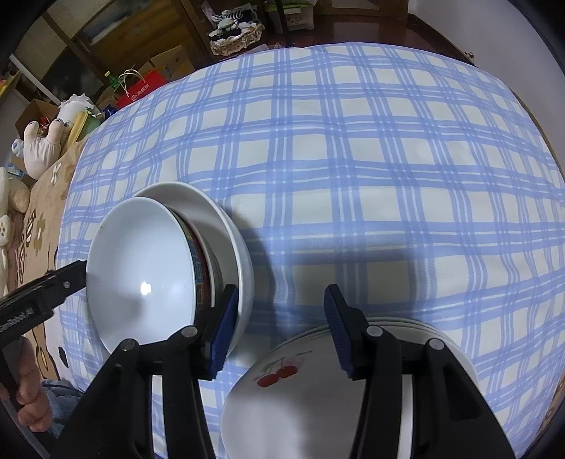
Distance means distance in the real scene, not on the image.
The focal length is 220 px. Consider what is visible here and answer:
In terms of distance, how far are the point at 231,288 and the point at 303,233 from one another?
6.8 cm

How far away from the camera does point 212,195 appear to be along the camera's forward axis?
0.592 ft

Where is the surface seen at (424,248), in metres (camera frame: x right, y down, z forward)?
(0.100, 0.010, 0.129)

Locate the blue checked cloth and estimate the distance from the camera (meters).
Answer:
(353, 177), 0.159 meters

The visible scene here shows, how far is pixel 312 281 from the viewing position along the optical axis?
0.476 ft

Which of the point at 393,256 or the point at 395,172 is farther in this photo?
the point at 395,172

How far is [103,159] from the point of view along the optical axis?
0.254 metres

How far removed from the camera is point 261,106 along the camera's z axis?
0.660 feet

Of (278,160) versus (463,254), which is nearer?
(463,254)

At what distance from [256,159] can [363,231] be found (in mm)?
107

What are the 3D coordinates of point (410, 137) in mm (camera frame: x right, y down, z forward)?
(120, -90, 163)

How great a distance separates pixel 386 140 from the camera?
0.167m

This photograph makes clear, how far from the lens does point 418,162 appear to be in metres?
0.155

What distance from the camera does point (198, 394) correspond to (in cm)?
5.0

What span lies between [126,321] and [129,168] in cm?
20.8

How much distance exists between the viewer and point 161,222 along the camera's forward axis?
5.29 inches

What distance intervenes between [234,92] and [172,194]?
0.163 m
